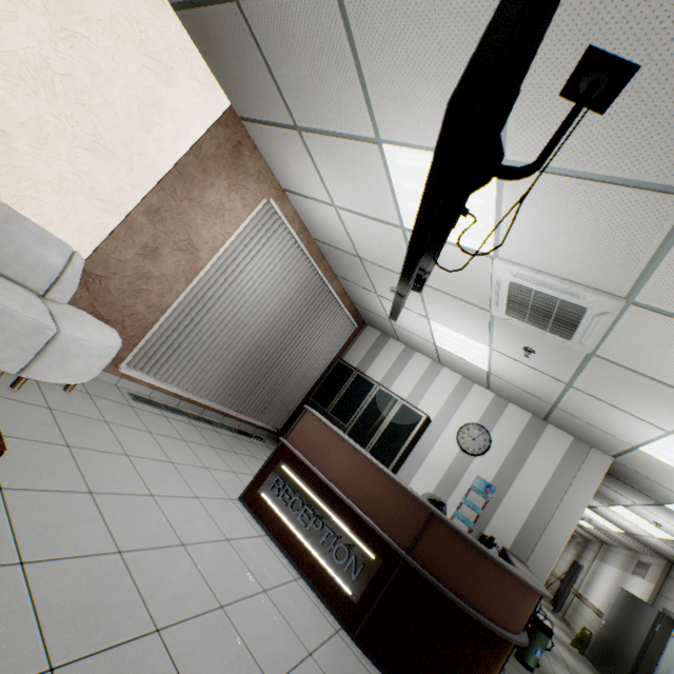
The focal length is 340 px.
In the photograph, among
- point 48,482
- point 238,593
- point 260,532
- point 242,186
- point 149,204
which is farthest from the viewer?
point 242,186

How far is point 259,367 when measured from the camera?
18.7ft

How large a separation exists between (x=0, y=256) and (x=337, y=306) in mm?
4725

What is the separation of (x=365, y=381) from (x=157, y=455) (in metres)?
4.16

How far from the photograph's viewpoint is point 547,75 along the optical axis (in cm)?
164

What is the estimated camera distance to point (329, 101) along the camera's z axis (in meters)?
2.70

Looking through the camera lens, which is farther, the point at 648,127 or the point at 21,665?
the point at 648,127

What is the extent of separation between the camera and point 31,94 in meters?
2.59

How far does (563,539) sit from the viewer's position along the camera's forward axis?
16.5 feet

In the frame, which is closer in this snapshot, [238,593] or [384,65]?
[384,65]

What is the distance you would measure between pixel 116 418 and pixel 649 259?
4.51m

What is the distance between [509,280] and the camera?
10.1 ft

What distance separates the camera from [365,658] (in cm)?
260

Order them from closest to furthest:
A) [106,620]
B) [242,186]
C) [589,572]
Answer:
[106,620], [242,186], [589,572]

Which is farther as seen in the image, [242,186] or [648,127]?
[242,186]

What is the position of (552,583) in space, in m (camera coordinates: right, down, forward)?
(10.55, 12.10, 16.52)

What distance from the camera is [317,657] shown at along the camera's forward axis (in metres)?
2.26

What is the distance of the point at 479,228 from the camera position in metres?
2.82

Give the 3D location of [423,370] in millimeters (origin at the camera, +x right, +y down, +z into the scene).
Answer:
(1793, 684, 6953)

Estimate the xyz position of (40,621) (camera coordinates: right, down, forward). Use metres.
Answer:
(-1.21, 1.16, 1.38)

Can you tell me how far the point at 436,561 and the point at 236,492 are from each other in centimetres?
213

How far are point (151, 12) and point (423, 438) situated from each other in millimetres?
6692

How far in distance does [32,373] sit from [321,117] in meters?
3.15
